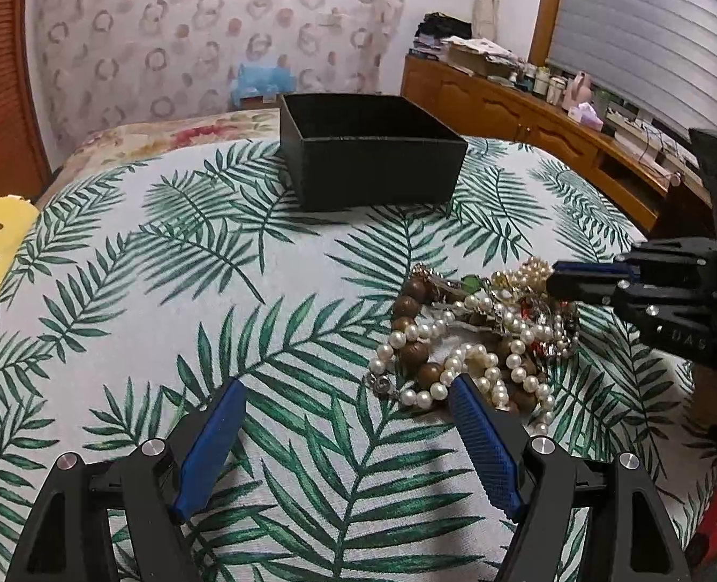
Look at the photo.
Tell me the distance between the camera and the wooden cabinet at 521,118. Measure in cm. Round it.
126 centimetres

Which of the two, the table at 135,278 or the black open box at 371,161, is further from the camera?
the black open box

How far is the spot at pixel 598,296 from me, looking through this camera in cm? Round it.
14 centimetres

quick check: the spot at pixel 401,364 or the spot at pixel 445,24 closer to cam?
the spot at pixel 401,364

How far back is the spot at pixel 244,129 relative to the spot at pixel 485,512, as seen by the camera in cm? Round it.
94 centimetres

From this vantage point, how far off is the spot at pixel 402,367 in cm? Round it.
15 centimetres

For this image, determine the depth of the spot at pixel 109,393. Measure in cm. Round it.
12 centimetres

